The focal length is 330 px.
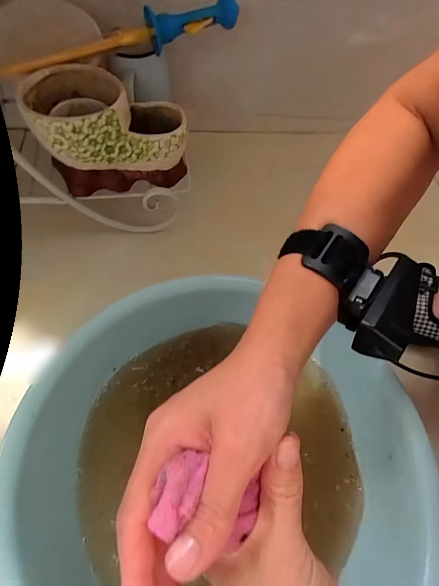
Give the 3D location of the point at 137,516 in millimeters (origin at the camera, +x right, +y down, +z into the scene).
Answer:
(-39, 106, 156)

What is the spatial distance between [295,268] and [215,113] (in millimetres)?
554

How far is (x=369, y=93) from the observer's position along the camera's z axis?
689 millimetres

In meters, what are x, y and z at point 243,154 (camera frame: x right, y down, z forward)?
(0.050, -0.288, 0.685)

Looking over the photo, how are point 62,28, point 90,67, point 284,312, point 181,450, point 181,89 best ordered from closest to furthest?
point 181,450, point 284,312, point 90,67, point 62,28, point 181,89

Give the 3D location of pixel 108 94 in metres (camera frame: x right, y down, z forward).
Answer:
(-0.146, -0.261, 0.434)

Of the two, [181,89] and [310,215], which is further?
[181,89]

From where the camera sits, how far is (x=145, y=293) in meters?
0.34

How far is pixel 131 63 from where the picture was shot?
44.4 centimetres

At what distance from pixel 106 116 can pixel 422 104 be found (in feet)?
1.03

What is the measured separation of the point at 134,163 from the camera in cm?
43.4

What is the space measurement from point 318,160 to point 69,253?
52.9cm

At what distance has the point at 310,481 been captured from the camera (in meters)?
0.34

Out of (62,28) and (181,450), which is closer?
(181,450)

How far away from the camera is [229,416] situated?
0.541 ft

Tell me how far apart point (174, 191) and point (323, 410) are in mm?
352

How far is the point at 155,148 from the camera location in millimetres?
417

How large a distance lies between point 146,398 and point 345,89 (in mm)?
699

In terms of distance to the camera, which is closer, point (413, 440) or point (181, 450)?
point (181, 450)

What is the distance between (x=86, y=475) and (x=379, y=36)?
0.84m

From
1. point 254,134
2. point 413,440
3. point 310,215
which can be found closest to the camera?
point 310,215

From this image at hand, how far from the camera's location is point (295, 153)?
0.70m

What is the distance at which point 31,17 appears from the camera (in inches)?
17.93
